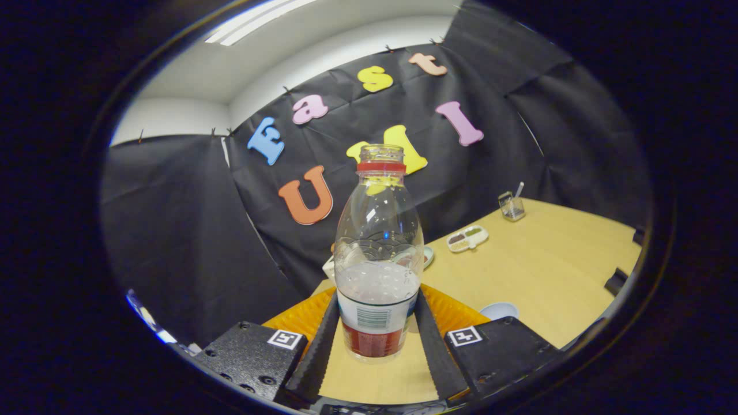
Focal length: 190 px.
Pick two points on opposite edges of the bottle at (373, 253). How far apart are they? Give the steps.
Physical size ≈ 5.5 cm
Edges: (334, 253), (423, 253)
Apparent size = 423 - 334 = 89 px
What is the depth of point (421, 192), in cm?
90.1
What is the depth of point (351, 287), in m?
0.10
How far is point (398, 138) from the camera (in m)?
0.90
